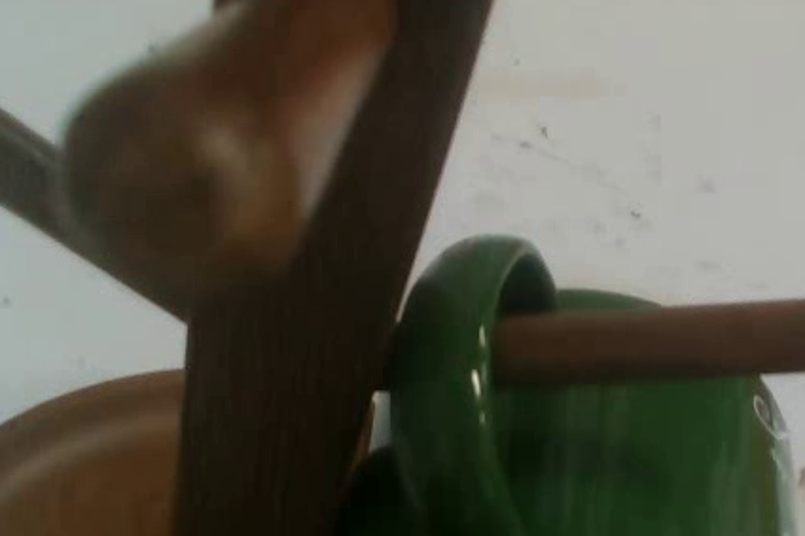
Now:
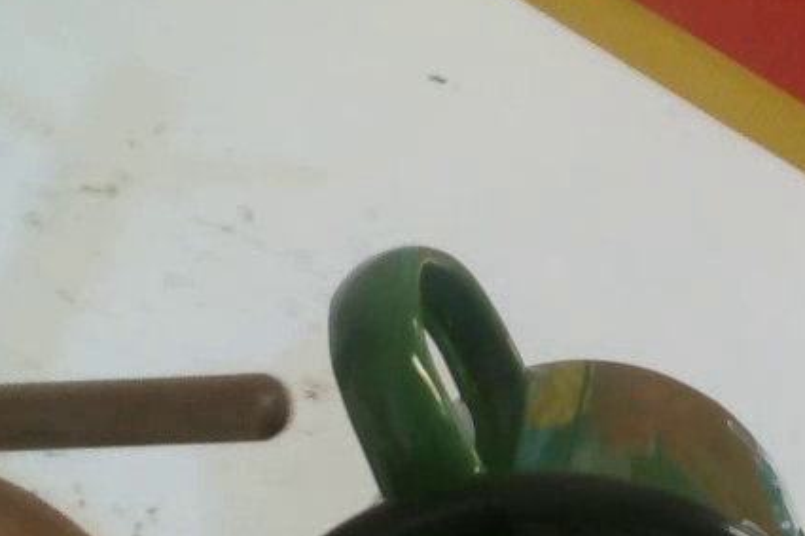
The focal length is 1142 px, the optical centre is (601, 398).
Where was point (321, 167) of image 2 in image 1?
[603, 76]
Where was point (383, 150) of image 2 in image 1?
[660, 55]
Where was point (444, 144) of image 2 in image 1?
[717, 46]
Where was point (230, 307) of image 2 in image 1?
[539, 225]
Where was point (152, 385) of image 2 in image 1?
[738, 305]
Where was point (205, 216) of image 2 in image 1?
[504, 132]
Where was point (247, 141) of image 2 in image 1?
[531, 52]
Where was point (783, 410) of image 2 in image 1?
out of view
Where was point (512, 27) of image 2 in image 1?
out of view
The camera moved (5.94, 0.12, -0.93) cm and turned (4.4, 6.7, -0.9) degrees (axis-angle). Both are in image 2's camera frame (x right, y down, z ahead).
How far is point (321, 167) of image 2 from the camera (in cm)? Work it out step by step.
Match in image 1: (603, 76)
Lens distortion: small
Without the rotation = (603, 76) rotated by (-4.4, -6.7, 0.9) degrees = (474, 166)
Parallax in x = 474 - 321 = 153 px
Pixels from centre = 474 - 601 = -127 px
Depth = (focal length · move right - pixels from centre · move ahead) / parallax = (1142 · 5.94 - (-127) · (-0.93)) / 153 = (6783.48 - 118.11) / 153 = 6665.37 / 153 = 43.6 cm
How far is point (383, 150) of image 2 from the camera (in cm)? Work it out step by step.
Match in image 1: (660, 55)
Lens distortion: small
Without the rotation = (660, 55) rotated by (-4.4, -6.7, 0.9) degrees = (531, 148)
Parallax in x = 531 - 383 = 148 px
Pixels from centre = 531 - 601 = -70 px
Depth = (focal length · move right - pixels from centre · move ahead) / parallax = (1142 · 5.94 - (-70) · (-0.93)) / 148 = (6783.48 - 65.1) / 148 = 6718.38 / 148 = 45.4 cm
